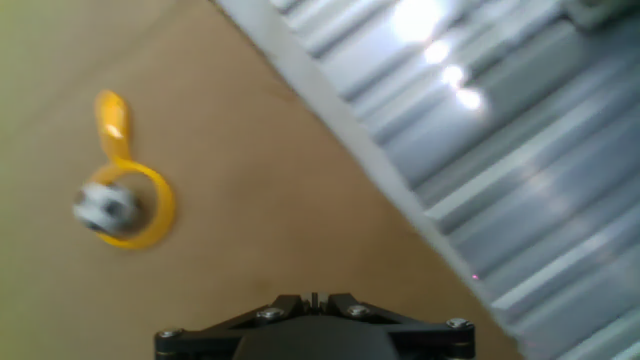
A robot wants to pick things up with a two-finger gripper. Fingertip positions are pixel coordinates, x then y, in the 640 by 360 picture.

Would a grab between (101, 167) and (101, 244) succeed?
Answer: Yes

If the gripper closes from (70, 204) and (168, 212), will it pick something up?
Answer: Yes

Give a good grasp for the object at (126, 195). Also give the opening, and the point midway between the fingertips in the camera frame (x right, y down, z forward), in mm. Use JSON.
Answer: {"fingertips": [[111, 167], [127, 244]], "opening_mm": 54, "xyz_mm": [-140, 21, 312]}

